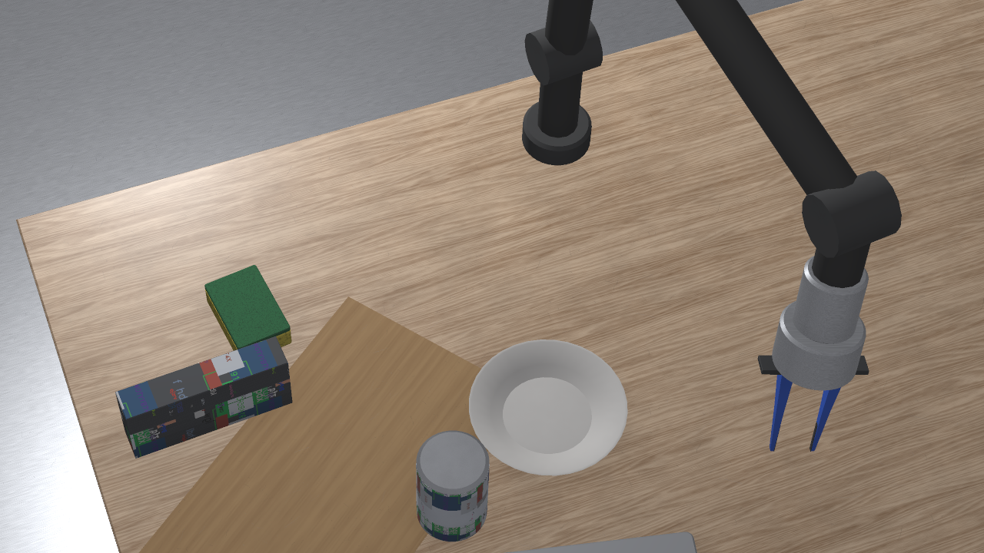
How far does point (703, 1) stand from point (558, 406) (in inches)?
19.97

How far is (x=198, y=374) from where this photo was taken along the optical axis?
205.1cm

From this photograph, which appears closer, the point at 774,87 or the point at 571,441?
the point at 774,87

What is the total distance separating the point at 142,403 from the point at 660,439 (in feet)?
1.815

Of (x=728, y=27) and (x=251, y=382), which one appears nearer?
(x=728, y=27)

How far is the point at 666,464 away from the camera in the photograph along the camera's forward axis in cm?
209.8

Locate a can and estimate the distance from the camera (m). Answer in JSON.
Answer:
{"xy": [452, 485], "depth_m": 1.951}

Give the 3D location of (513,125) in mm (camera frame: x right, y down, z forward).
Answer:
(26, -182, 2363)

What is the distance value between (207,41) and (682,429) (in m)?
1.800

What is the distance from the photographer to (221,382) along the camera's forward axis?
2.046 meters

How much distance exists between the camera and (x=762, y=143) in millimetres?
2357

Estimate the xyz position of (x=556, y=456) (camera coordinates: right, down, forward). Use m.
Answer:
(0.069, 0.193, 2.092)

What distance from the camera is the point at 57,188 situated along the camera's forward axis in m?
3.442

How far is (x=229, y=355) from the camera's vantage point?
2.066m

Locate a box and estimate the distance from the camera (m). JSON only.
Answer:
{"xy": [204, 397], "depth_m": 2.047}

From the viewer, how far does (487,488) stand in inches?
78.78

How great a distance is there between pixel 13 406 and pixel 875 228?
1815mm

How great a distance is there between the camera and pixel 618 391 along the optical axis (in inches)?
83.64

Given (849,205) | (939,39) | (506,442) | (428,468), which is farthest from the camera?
(939,39)
